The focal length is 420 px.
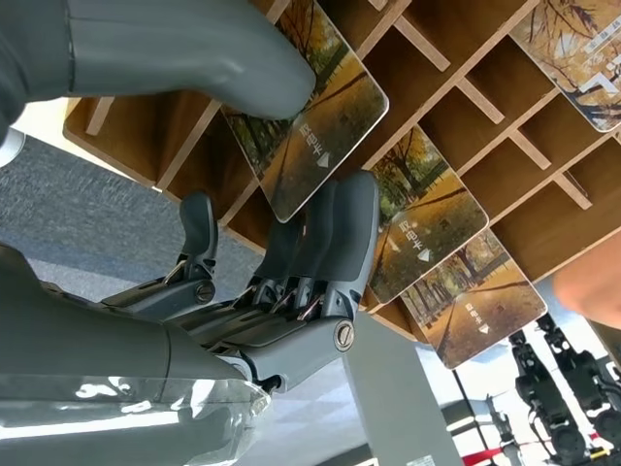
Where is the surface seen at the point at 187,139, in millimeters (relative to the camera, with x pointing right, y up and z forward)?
(-42, 32, 148)

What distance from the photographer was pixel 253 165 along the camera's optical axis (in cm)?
14.3

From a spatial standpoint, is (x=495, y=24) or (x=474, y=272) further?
(x=474, y=272)

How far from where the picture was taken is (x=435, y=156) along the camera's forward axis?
141mm

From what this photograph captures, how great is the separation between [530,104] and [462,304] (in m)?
0.086

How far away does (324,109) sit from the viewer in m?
0.122

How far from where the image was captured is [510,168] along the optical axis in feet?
0.468

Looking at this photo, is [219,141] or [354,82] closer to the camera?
[354,82]

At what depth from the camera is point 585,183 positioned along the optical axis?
0.476 ft

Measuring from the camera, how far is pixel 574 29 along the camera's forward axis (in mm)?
112

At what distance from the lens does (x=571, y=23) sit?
0.112 metres

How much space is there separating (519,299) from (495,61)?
0.088 meters

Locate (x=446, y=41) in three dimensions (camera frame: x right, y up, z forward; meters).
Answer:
(0.041, 0.057, 0.122)

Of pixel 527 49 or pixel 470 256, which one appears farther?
pixel 470 256

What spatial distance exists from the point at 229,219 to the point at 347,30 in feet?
0.259

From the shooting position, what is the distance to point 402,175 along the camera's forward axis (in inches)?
5.88

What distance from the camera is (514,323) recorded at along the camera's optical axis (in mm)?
157

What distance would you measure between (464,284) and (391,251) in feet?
0.140

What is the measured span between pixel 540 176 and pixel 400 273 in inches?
2.31

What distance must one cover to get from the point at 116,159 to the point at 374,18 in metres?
0.095

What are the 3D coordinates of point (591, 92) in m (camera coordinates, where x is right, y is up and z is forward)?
(0.078, 0.039, 0.109)
